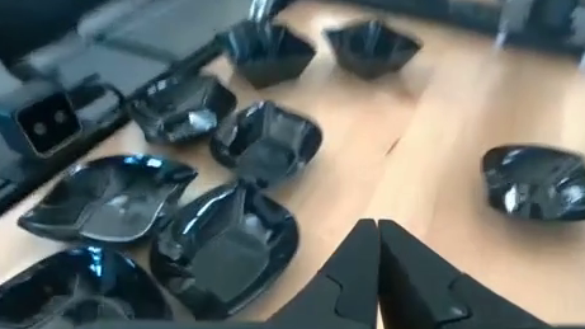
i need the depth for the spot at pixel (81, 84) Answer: The camera is 36.3cm from the spot at pixel (81, 84).
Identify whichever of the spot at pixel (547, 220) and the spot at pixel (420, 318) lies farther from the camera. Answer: The spot at pixel (547, 220), I'd say.
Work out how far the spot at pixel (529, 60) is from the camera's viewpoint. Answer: That's 48.7cm.
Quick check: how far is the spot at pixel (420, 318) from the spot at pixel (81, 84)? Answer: About 36.7cm.
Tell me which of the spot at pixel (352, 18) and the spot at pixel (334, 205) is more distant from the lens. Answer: I think the spot at pixel (352, 18).
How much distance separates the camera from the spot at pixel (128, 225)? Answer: Maybe 27.7cm.
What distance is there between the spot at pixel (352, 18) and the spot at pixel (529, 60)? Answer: About 23.7cm.
